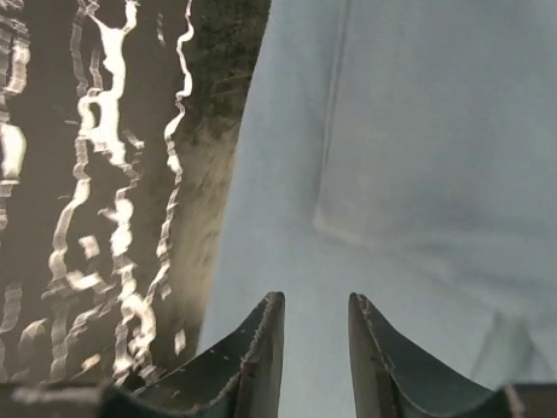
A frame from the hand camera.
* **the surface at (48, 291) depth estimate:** 27 centimetres
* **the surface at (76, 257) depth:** 26 centimetres
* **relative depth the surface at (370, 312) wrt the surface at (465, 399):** 6 centimetres
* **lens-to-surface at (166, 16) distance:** 22 centimetres
